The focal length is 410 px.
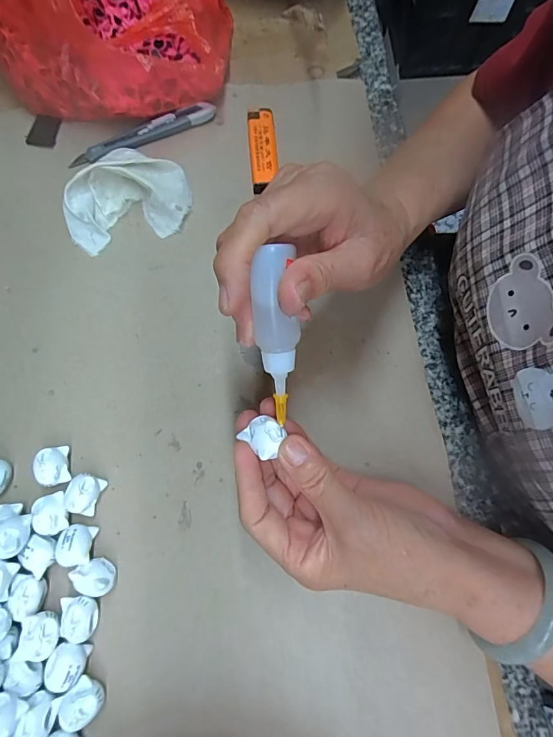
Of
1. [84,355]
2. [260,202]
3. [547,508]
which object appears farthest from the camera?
[84,355]

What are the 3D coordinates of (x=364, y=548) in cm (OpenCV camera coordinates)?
(4.3, 8.9, 20.3)

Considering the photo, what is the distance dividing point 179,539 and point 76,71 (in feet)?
1.223

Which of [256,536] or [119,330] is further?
[119,330]

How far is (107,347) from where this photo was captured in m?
0.323

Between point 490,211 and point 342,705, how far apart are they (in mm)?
311

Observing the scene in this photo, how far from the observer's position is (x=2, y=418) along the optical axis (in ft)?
1.011

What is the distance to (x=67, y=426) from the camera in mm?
304

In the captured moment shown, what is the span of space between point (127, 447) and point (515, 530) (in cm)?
29.3

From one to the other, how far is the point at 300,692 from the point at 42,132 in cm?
49.5

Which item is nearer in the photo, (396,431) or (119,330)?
(396,431)

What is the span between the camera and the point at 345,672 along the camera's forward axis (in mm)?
256

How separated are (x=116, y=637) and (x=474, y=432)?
28.3cm

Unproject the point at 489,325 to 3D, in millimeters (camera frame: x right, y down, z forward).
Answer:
(125, -25, 244)

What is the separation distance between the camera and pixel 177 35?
34.7 cm

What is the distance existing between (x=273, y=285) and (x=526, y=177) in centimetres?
15.9

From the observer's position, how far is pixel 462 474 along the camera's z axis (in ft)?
0.987

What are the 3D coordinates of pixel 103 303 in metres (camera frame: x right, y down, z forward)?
(-0.139, -0.052, 0.333)

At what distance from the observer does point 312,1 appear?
42.7 centimetres

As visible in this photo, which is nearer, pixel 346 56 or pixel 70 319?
pixel 70 319

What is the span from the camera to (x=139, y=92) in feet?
1.172

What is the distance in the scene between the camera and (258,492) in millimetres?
228

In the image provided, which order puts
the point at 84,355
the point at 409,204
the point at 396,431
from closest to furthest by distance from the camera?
1. the point at 409,204
2. the point at 396,431
3. the point at 84,355
